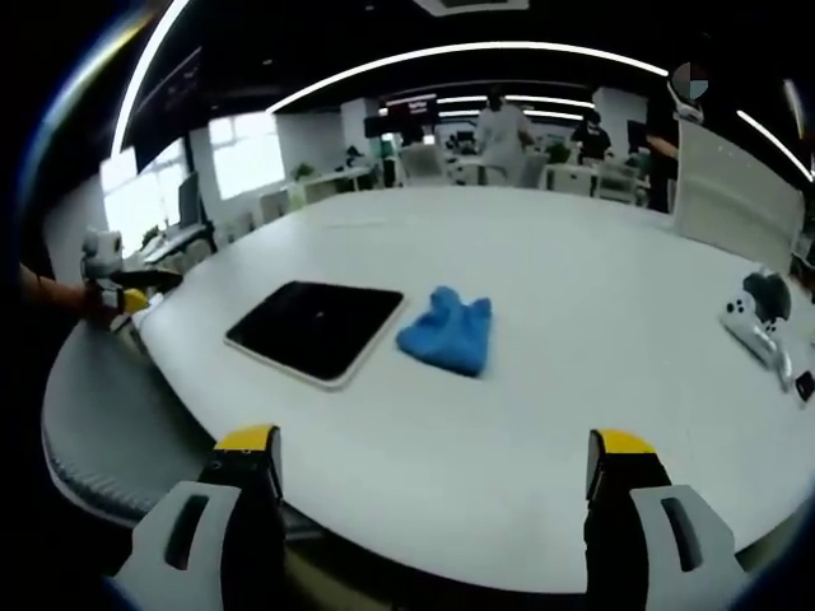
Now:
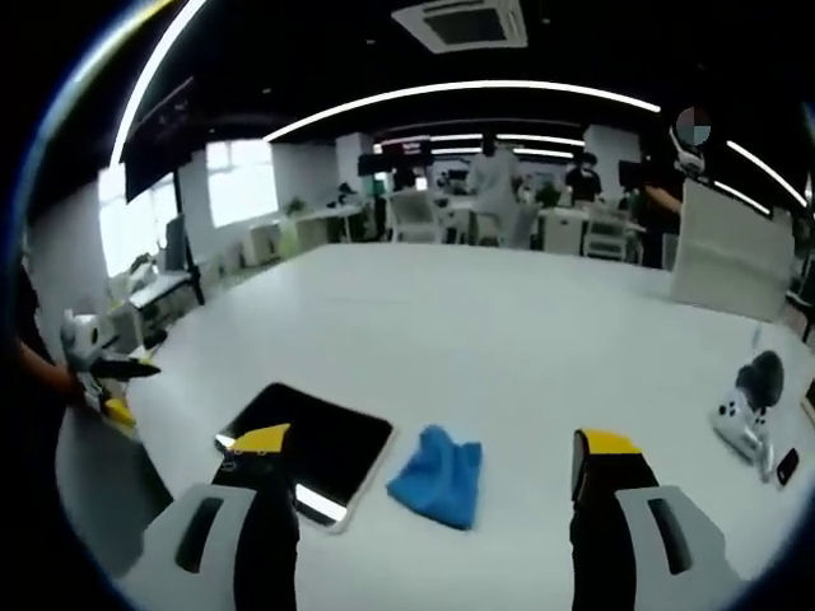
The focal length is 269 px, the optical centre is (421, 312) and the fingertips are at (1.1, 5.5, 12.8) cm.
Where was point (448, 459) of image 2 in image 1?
[457, 313]
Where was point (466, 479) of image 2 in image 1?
[476, 330]
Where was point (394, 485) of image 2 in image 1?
[400, 335]
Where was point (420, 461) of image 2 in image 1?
[429, 315]
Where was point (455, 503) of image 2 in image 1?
[463, 348]
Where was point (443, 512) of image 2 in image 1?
[451, 356]
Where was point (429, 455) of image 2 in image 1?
[438, 310]
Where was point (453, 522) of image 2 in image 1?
[462, 367]
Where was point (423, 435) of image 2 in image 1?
[433, 296]
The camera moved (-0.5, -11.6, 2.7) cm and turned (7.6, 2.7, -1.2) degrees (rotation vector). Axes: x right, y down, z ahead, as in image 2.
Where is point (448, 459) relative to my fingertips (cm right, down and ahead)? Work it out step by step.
Same point in image 1: (457, 313)
Lens distortion: too large to triangulate
Depth by eye: about 24.7 cm
Right of the camera: about 2.7 cm
Down from the camera: about 15.3 cm
From the fingertips = (right, down, depth) - fingertips = (2.7, 15.3, 24.7) - (1.1, 5.5, 12.8) = (1.6, 9.8, 11.9) cm
Between the fingers? no
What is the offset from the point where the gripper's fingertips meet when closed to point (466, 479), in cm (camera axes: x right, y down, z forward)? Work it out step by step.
Same point in image 1: (476, 330)
Lens distortion: too large to triangulate
Depth by eye: about 22.9 cm
Right of the camera: about 4.5 cm
Down from the camera: about 16.8 cm
From the fingertips = (right, down, depth) - fingertips = (4.5, 16.8, 22.9) - (1.1, 5.5, 12.8) = (3.4, 11.3, 10.1) cm
Between the fingers? no
